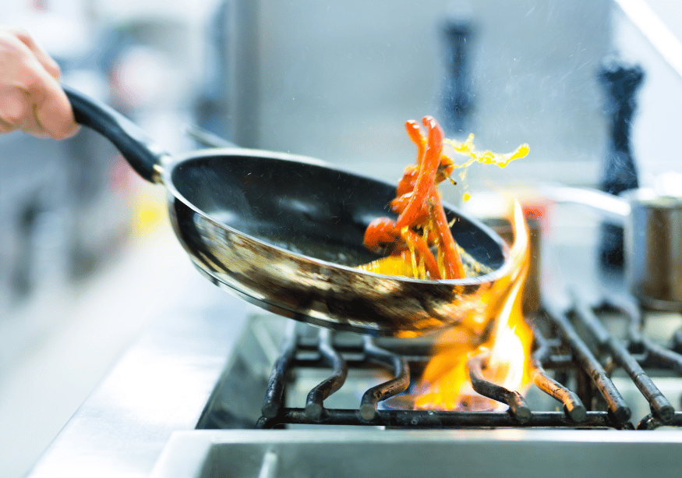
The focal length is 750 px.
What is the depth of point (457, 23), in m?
1.017
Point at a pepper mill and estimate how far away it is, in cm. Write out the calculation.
Position in the image: (617, 148)
Edge pixels: (613, 268), (620, 62)
Span in the image = sqrt((620 - 613)^2 + (268 - 62)^2) = 206 px
Actual span: about 23.6 cm
Depth = focal length * actual span / span in the image = 750 * 23.6 / 206 = 85.9 cm
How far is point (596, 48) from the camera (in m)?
0.849
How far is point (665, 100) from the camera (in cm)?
85.7
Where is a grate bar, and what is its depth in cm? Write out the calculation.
Position in the image: (437, 418)
Edge pixels: (259, 421), (621, 424)
Span in the image = sqrt((621 - 259)^2 + (424 - 421)^2) = 362 px
Actual span: about 27.5 cm
Depth = focal length * actual span / span in the image = 750 * 27.5 / 362 = 57.0 cm
